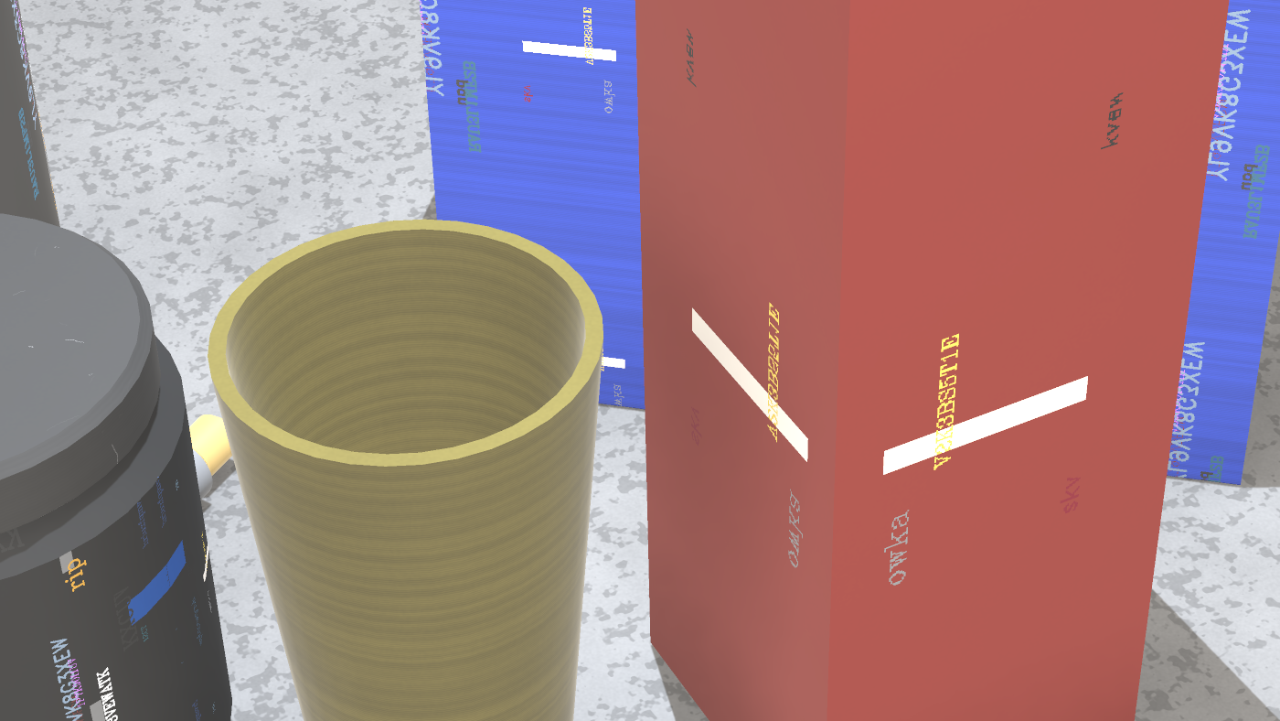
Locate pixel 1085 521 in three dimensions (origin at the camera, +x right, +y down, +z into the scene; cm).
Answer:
(8.0, 2.9, 50.2)

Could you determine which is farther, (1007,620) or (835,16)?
(1007,620)

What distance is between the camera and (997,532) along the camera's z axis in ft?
1.612

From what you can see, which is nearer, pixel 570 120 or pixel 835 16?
pixel 835 16

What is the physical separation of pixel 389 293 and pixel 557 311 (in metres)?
0.033

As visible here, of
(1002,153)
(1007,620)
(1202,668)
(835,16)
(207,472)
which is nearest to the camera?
(835,16)

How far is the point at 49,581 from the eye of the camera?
1.564ft

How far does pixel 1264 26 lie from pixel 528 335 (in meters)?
0.155

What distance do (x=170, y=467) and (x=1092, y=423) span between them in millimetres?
162

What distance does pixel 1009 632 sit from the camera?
510 millimetres

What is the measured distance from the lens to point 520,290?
496mm

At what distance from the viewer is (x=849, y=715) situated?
501mm

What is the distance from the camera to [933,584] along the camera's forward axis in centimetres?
49.1

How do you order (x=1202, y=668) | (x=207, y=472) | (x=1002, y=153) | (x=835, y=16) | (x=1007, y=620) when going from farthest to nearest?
(x=207, y=472) > (x=1202, y=668) > (x=1007, y=620) > (x=1002, y=153) > (x=835, y=16)

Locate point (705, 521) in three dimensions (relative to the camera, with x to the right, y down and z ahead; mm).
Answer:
(12, 30, 523)

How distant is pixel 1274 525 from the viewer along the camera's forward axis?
23.50 inches

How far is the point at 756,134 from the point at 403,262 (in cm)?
8.2

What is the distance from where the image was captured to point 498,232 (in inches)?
19.48

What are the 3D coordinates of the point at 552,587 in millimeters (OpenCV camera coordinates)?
(-15, 39, 485)

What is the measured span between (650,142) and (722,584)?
8.8 cm

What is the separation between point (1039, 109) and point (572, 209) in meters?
0.180

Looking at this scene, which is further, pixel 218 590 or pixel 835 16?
pixel 218 590

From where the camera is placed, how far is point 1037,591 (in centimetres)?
50.7
